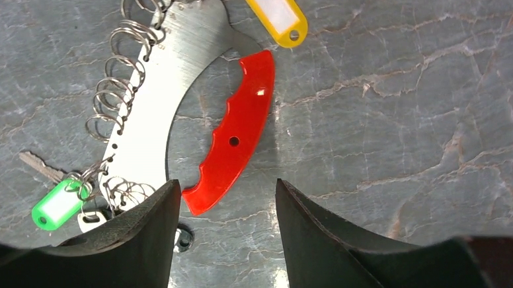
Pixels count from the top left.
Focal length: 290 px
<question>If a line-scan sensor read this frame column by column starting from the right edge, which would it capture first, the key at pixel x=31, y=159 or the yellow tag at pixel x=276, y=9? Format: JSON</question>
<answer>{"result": "the yellow tag"}</answer>
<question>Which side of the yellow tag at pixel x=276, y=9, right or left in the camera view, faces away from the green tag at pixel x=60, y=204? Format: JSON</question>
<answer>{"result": "right"}</answer>
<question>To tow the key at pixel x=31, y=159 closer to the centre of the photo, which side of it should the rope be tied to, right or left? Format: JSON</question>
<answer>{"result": "right"}</answer>
